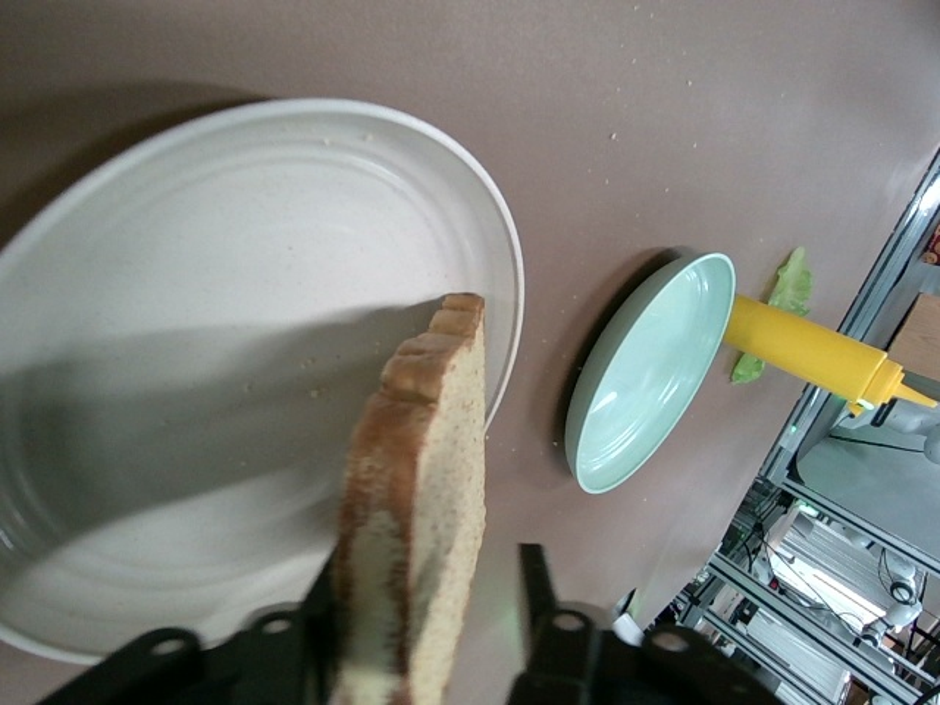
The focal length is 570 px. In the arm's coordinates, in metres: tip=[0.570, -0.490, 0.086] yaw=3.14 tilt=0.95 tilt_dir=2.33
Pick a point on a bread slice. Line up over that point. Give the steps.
Bread slice: at (413, 510)
Where the gripper would land: (439, 573)
Gap right in the image ≈ -0.013 m
Gap up in the image ≈ 0.057 m
Image right, in the arm's axes = (cos(yaw), sin(yaw)) = (cos(3.14), sin(3.14)) = (-1.000, 0.002)
Image up, in the arm's axes = (-sin(yaw), cos(yaw)) = (-0.002, -1.000)
Move = gap right × image right + gap up × image up = -0.013 × (-1.000, 0.002) + 0.057 × (-0.002, -1.000) = (0.013, -0.057) m
New position = tip + move = (0.570, -0.490) + (0.013, -0.057) = (0.583, -0.547) m
Length of the move = √(0.013² + (-0.057)²) = 0.058 m
Lined up before moving (within 0.02 m)? 0.058 ≥ 0.02, so no
